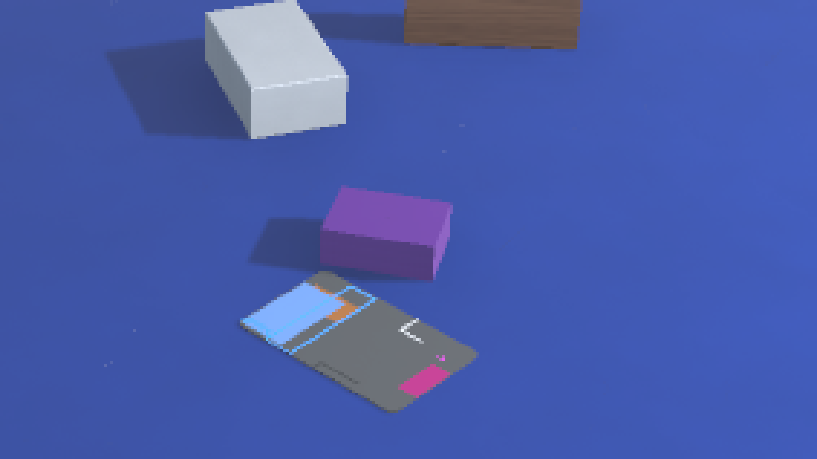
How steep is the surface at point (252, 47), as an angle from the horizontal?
0 deg.

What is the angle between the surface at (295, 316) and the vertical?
90 deg.

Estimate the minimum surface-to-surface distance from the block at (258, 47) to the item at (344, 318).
11.3 cm.

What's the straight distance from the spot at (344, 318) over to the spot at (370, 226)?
4.8 cm.

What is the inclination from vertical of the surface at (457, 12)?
0 deg.

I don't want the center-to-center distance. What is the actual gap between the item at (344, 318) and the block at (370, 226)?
0.6 cm.

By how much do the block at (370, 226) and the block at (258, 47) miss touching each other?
7.6 cm.

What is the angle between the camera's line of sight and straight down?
56 deg.

